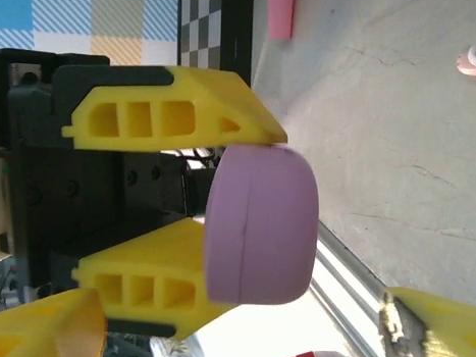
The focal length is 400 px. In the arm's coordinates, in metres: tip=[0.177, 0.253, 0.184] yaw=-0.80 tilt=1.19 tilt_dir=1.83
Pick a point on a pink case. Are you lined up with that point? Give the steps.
Pink case: at (262, 206)
Going straight down, the gripper lands at: (295, 298)
Error right in the picture ≈ -0.002 m
Error up in the picture ≈ 0.023 m
Picture right, in the arm's axes = (cos(yaw), sin(yaw)) = (cos(-0.80), sin(-0.80)) = (0.697, -0.717)
Picture up, in the arm's axes = (-sin(yaw), cos(yaw)) = (0.717, 0.697)
Move = error right × picture right + error up × picture up = -0.002 × (0.697, -0.717) + 0.023 × (0.717, 0.697) = (0.015, 0.017) m
Goal = tip + move = (0.177, 0.253) + (0.015, 0.017) = (0.192, 0.270) m
Length of the move = √(0.015² + 0.017²) = 0.023 m
Lined up (within 0.02 m)? 0.023 ≥ 0.02, so no
